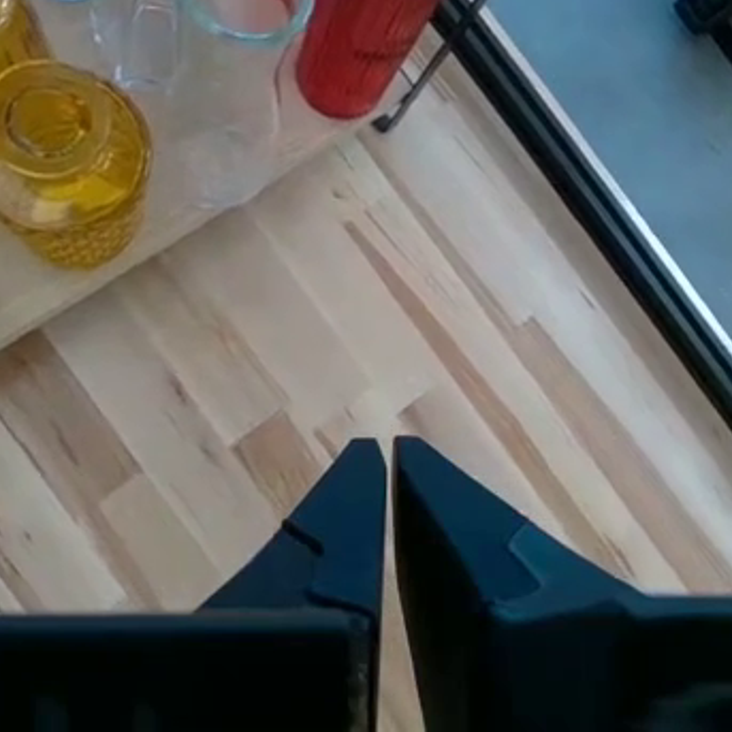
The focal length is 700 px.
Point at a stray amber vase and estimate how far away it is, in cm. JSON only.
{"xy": [54, 131], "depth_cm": 25.7}
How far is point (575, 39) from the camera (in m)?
1.57
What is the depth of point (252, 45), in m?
0.23
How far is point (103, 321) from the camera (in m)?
0.39
